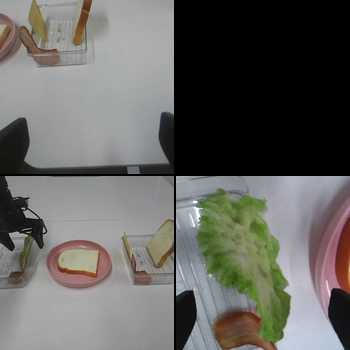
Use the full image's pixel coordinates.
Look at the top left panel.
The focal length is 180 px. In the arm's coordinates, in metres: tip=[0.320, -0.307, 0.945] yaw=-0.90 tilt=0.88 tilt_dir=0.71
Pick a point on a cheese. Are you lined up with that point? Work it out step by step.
Cheese: pixel (37, 20)
Where the gripper would land if lowered straight down: (93, 161)
Error right in the image ≈ -0.137 m
Error up in the image ≈ 0.334 m
Image right, in the arm's axes = (cos(yaw), sin(yaw)) = (cos(-0.90), sin(-0.90)) = (0.622, -0.783)
Image up, in the arm's axes = (-sin(yaw), cos(yaw)) = (0.783, 0.622)
Move = error right × image right + error up × image up = -0.137 × (0.622, -0.783) + 0.334 × (0.783, 0.622) = (0.176, 0.315) m
New position = tip + move = (0.320, -0.307) + (0.176, 0.315) = (0.496, 0.008) m
Length of the move = √(0.176² + 0.315²) = 0.361 m
Lined up (within 0.02 m)? 0.361 ≥ 0.02, so no
